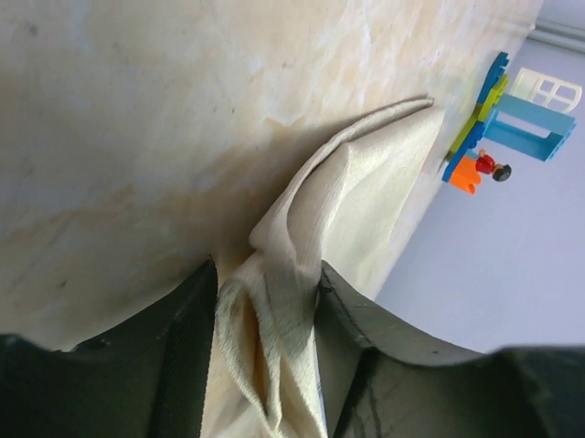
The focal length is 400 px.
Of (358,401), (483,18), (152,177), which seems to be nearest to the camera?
(358,401)

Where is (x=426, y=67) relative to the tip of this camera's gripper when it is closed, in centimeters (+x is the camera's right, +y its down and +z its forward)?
(9.8, -11.9, 11.6)

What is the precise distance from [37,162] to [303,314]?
3.70 inches

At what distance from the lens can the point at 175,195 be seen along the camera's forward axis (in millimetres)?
110

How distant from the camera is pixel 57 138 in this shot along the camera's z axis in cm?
7.2

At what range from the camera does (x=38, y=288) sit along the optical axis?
8.5cm

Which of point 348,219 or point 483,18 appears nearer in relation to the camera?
point 348,219

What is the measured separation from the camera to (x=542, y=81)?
21.40 inches

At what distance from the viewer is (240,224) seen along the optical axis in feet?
0.502

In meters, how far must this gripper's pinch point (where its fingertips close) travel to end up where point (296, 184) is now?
0.036

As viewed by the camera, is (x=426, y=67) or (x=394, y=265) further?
(x=394, y=265)

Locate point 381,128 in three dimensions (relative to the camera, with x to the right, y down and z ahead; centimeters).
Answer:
(5.1, -5.3, 23.4)

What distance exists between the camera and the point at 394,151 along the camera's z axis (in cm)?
24.4

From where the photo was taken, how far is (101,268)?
0.099m

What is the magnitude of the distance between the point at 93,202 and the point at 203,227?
47 mm

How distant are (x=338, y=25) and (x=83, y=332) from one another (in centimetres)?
13.0

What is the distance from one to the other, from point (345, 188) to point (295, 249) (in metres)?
0.055

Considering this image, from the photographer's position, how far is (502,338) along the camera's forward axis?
729 mm

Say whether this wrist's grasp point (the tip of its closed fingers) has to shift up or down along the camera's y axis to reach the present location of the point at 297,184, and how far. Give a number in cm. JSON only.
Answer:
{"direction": "up", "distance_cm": 3.3}

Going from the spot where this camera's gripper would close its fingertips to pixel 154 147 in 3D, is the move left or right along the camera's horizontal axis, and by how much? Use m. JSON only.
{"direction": "left", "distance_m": 0.023}

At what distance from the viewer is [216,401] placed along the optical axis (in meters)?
0.234

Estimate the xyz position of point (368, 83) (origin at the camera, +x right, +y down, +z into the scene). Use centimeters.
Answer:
(3.6, -6.6, 19.3)

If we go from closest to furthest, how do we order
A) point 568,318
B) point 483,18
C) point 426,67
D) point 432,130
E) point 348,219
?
point 348,219 → point 426,67 → point 432,130 → point 483,18 → point 568,318

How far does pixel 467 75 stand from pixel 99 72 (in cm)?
40.9

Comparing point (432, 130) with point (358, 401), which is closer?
point (358, 401)

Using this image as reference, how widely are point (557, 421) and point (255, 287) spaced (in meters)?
0.108

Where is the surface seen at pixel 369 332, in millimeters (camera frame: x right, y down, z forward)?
(16, 23, 82)
